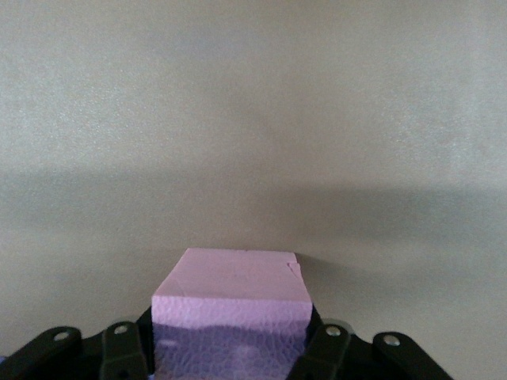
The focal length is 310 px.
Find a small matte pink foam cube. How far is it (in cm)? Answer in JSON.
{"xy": [231, 310], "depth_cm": 11.4}
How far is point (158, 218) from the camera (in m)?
0.169
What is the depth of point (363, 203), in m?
0.169
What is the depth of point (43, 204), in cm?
16.8
